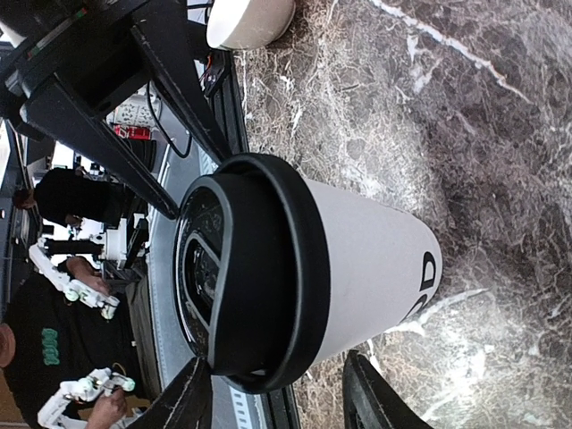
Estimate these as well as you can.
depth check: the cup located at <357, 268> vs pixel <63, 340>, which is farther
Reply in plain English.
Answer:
Pixel <63, 340> is deeper.
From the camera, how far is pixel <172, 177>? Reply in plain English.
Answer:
The camera is 0.564m from pixel <172, 177>.
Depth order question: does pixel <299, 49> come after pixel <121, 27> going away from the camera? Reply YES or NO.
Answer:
YES
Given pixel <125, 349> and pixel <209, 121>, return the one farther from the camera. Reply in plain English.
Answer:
Pixel <125, 349> is further.
